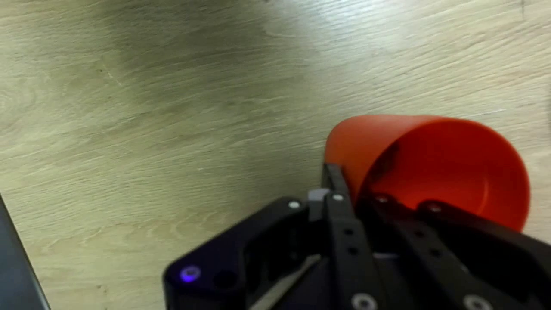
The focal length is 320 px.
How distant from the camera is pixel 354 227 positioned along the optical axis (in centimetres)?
10.4

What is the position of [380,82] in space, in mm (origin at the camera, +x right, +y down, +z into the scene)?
(89, -64, 274)

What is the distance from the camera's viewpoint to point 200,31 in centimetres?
28.1

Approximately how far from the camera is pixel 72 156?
0.326 m

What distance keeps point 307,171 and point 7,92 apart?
0.309m

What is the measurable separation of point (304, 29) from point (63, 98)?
0.244 metres

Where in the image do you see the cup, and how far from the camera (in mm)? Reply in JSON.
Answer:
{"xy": [366, 138], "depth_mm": 164}

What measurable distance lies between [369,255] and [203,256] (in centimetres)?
4.9

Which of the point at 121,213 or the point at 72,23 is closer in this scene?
the point at 72,23

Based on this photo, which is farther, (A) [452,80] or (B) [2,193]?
(B) [2,193]

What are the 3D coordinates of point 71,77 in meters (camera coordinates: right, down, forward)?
(-0.199, -0.076, 0.306)

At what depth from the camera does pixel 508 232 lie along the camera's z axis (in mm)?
106

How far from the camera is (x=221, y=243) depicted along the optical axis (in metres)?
0.103

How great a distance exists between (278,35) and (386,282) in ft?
0.773

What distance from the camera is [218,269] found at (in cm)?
9.1

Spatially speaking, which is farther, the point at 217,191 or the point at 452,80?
the point at 217,191

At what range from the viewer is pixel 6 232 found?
0.359 m

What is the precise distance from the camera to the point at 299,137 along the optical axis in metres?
0.294
